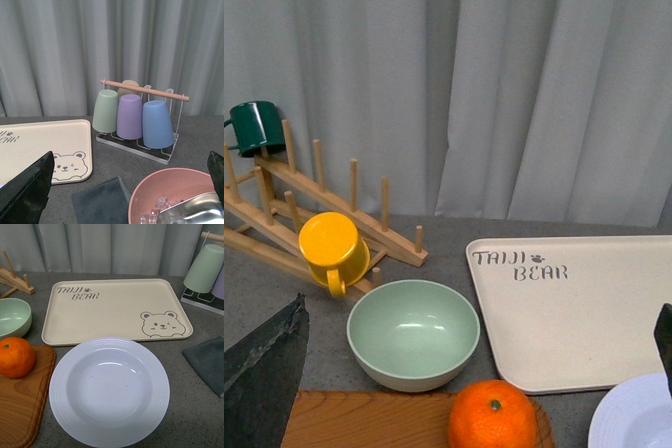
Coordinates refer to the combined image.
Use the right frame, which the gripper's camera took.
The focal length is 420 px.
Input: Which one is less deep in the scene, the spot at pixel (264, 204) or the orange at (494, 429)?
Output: It's the orange at (494, 429).
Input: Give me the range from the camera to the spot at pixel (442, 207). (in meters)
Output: Approximately 0.716 m.
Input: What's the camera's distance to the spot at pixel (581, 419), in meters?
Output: Its depth is about 0.409 m.
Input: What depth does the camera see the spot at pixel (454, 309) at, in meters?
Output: The spot at pixel (454, 309) sits about 0.469 m away.
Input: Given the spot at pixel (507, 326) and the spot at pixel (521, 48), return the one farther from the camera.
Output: the spot at pixel (521, 48)
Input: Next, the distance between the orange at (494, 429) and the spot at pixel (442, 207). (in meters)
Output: I get 0.448 m.
